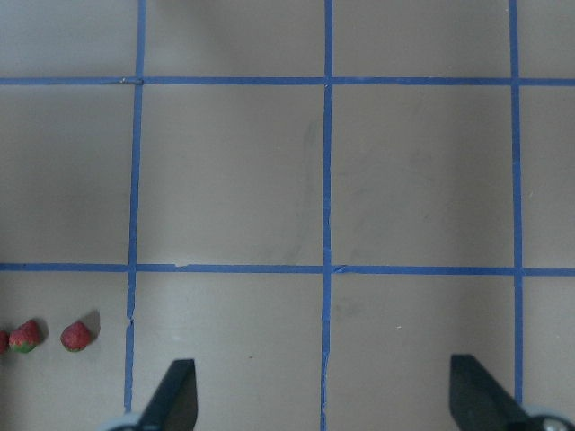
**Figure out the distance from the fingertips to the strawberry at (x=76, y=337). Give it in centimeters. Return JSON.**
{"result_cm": 43.2}

